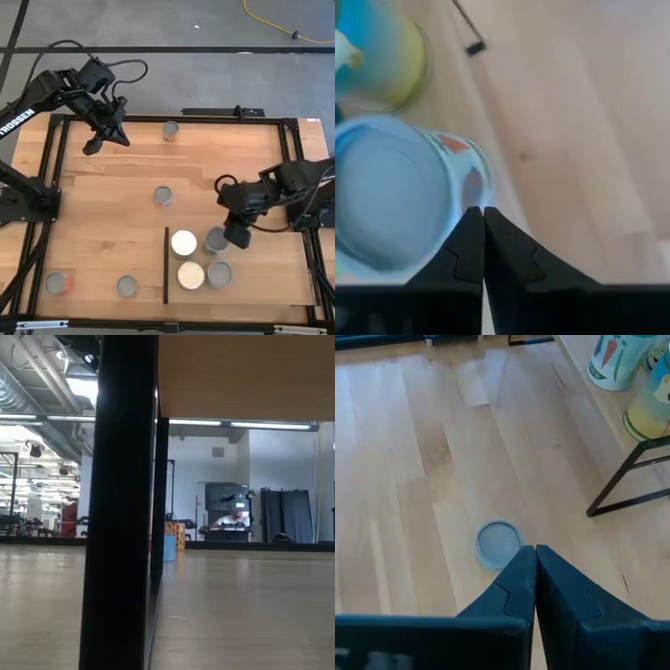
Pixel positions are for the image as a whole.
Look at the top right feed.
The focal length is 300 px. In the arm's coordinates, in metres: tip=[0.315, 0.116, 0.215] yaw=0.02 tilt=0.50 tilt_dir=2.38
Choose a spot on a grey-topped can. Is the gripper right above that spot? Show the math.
Grey-topped can: pixel (383, 201)
Spot straight below the gripper: (547, 181)
Gap right in the picture ≈ -0.044 m
Gap up in the picture ≈ 0.004 m
Picture right, in the arm's axes = (cos(yaw), sin(yaw)) = (cos(0.02), sin(0.02)) = (1.000, 0.020)
Picture up, in the arm's axes = (-sin(yaw), cos(yaw)) = (-0.020, 1.000)
Move = gap right × picture right + gap up × picture up = -0.044 × (1.000, 0.020) + 0.004 × (-0.020, 1.000) = (-0.044, 0.003) m
New position = tip + move = (0.315, 0.116) + (-0.044, 0.003) = (0.271, 0.119) m
Length of the move = √((-0.044)² + 0.003²) = 0.044 m
Lined up (within 0.02 m)? 0.044 ≥ 0.02, so no
